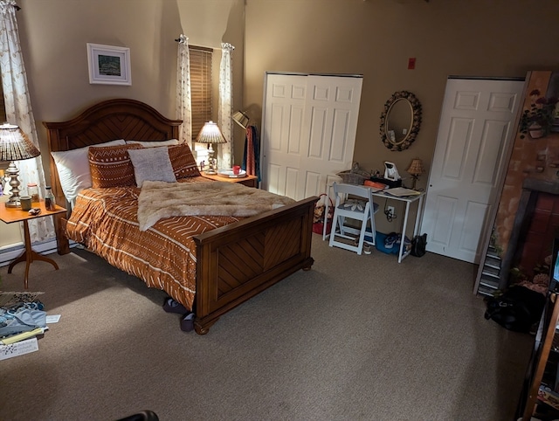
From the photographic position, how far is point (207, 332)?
274 cm

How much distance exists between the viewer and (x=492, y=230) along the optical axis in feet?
11.4

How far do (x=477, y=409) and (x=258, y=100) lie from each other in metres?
4.38

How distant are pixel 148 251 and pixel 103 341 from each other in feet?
2.26

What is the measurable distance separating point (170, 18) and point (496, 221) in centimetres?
400

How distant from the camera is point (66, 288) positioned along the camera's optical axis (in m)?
3.21

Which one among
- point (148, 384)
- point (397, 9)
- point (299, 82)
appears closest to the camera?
point (148, 384)

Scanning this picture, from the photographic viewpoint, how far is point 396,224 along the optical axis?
4562mm

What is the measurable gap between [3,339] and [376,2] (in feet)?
14.8

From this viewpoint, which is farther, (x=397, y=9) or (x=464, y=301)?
(x=397, y=9)

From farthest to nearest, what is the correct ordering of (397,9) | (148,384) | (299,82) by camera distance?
1. (299,82)
2. (397,9)
3. (148,384)

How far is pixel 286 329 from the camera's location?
2.83 m

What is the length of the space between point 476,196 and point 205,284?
298cm

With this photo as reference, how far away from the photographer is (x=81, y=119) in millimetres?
3760

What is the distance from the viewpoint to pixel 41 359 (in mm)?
2391

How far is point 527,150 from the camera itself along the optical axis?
10.7ft

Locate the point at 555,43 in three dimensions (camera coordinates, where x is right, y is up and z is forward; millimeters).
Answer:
(2393, 1452, 3342)

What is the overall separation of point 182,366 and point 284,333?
75 centimetres

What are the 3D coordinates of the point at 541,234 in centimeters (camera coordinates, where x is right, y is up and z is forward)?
(222, -20, 327)

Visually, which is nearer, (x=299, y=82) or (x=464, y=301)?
(x=464, y=301)

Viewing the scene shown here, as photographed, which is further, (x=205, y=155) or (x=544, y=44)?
(x=205, y=155)

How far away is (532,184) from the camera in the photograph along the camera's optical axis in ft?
10.5

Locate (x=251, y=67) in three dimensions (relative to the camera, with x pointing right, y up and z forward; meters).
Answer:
(-0.38, 1.97, 5.31)
